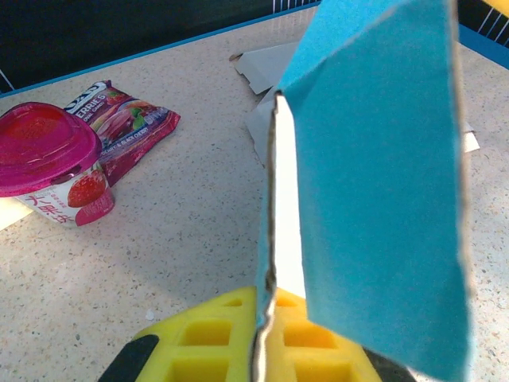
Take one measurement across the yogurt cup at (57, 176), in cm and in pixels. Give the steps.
Physical size ≈ 11.6 cm
Opposite edges: (57, 107), (57, 223)
Apparent size = 223 − 107 = 116 px
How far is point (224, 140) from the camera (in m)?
0.414
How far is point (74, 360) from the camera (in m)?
0.262
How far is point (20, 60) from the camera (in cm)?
47.9
